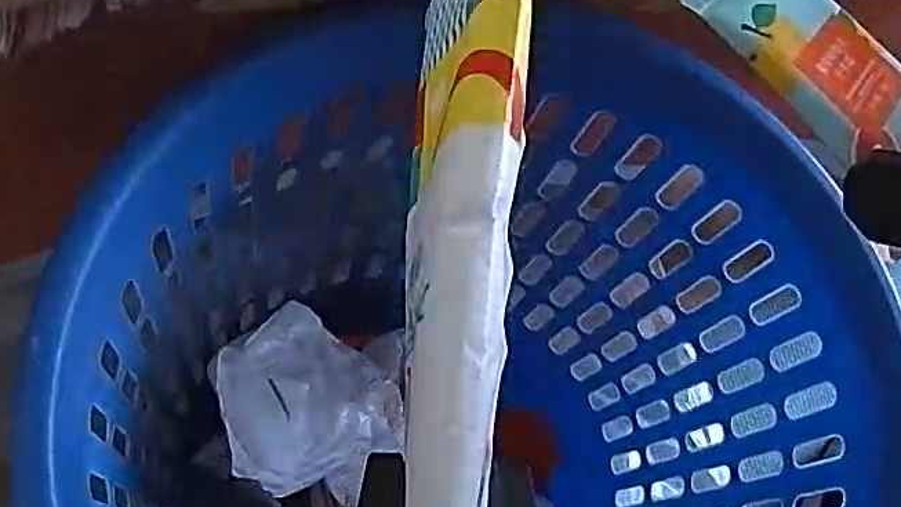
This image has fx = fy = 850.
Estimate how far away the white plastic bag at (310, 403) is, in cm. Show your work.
Physical span ≈ 6.7 cm
Edge pixels: (251, 480), (352, 350)
Apparent span = √((352 - 251)² + (480 - 350)²) = 165 px
Distance = focal length · physical span / apparent span = 850 · 6.7 / 165 = 34.5 cm
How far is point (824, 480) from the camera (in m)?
0.253
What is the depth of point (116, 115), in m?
0.217
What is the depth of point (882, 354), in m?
0.234
